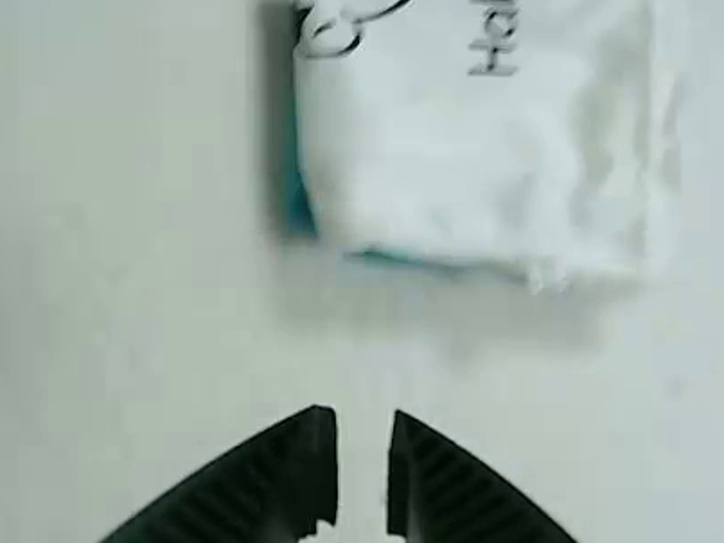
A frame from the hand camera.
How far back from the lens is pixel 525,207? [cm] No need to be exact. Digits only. 30
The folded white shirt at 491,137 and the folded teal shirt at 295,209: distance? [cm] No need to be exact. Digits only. 8
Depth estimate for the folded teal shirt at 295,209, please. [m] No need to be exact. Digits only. 0.34
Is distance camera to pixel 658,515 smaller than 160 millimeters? no
